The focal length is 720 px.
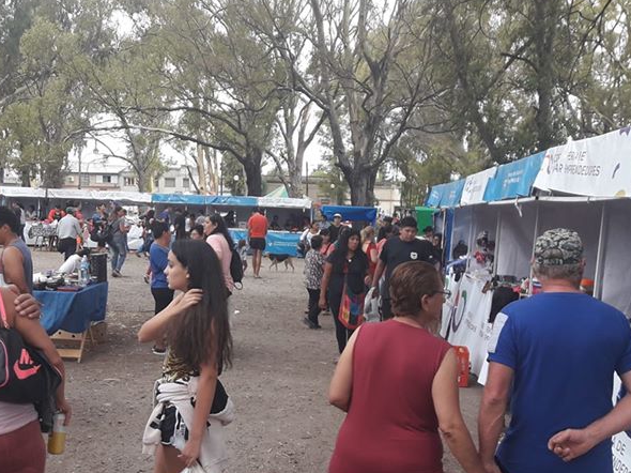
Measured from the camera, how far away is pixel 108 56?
30.7m

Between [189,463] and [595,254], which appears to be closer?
[189,463]

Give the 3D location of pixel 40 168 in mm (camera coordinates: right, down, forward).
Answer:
(-15284, -3766, 39546)

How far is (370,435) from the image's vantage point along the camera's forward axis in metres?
2.67

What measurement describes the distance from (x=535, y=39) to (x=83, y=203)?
82.7ft

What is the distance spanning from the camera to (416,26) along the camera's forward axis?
2059 centimetres

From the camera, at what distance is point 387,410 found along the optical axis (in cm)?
264

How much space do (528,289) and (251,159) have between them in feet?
75.5

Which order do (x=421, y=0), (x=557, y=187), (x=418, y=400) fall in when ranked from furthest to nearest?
1. (x=421, y=0)
2. (x=557, y=187)
3. (x=418, y=400)

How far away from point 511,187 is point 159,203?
27.3m

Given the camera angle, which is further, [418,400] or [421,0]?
[421,0]

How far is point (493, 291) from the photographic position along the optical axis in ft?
26.5

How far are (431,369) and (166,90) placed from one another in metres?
24.6

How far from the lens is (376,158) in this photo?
24.9 m

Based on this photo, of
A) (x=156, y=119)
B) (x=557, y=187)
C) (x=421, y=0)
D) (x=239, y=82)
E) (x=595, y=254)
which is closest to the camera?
(x=557, y=187)

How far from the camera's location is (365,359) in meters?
2.69

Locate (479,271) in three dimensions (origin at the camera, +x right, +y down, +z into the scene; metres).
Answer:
(2.41, 0.52, 10.76)

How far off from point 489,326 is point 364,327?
5.51m

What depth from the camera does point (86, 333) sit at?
339 inches

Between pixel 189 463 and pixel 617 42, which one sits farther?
pixel 617 42

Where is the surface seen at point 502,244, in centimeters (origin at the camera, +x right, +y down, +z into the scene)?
(290, 13, 1142)

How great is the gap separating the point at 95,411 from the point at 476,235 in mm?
8580

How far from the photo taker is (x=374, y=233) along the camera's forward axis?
10.0 meters
